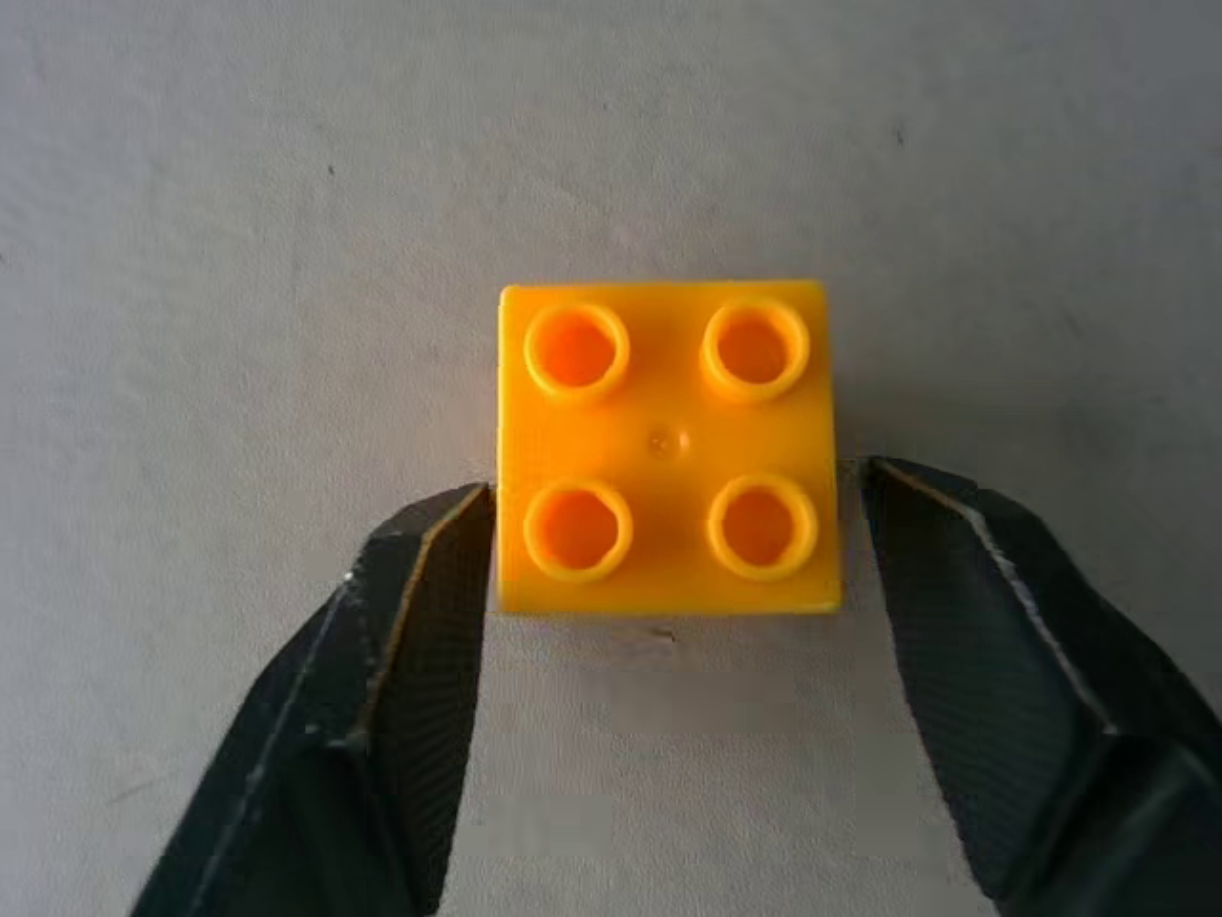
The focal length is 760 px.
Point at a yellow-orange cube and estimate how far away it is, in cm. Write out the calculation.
Position in the image: (669, 444)
Edge pixels: (499, 450), (833, 446)
Apparent size = √((833 − 499)² + (450 − 446)²) = 334 px
Actual size ≈ 3.5 cm
Distance = focal length × actual size / apparent size = 760 × 3.5 / 334 = 8.0 cm
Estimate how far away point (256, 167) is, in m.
0.114
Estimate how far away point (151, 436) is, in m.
0.111
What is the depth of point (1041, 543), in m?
0.074
